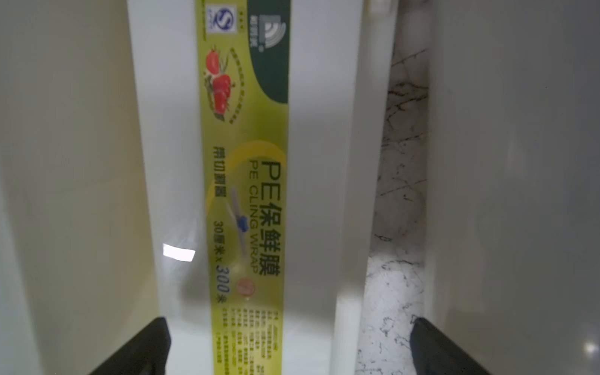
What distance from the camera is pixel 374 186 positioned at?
115 millimetres

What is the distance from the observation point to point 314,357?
10.0 cm

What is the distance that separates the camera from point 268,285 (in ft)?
0.302

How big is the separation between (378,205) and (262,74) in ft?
0.251

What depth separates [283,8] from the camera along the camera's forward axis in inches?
2.90

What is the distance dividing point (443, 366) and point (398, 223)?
0.058 metres

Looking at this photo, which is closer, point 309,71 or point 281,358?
point 309,71

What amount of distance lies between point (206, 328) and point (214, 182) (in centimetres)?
5.6

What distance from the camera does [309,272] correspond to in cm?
9.1

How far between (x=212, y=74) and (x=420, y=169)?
0.094 metres

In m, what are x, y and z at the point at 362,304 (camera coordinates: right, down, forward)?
(0.032, 0.056, 0.129)

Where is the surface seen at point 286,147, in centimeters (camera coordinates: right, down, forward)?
(-0.4, -1.2, 8.1)

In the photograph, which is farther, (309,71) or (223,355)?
(223,355)

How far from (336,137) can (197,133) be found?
0.045 metres

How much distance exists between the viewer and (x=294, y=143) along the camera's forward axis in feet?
0.265

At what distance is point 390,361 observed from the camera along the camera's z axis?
0.138 m

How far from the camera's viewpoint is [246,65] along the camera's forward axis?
76mm

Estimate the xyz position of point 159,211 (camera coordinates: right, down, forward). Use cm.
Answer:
(-5.0, 0.8, 8.8)

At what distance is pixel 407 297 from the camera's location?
130 millimetres

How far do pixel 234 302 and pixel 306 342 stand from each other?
0.107 feet

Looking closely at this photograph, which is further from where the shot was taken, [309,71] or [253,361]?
[253,361]
